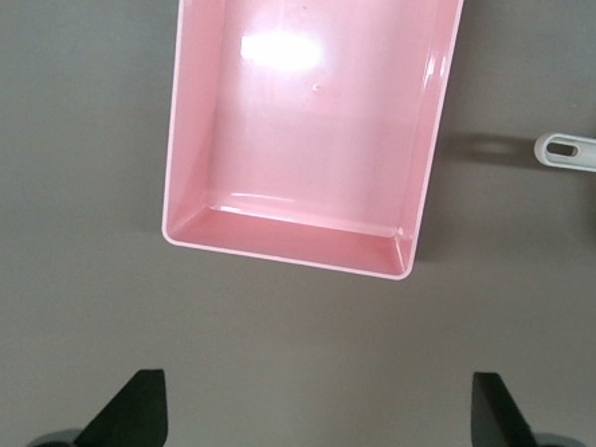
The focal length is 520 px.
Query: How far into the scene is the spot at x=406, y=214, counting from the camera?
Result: Approximately 21.3 inches.
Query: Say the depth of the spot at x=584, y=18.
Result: Approximately 19.6 inches.
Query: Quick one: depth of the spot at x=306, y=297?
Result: Approximately 24.2 inches.
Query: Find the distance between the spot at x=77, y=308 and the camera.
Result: Approximately 25.8 inches.
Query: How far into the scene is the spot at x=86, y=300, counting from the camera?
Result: Approximately 25.6 inches.
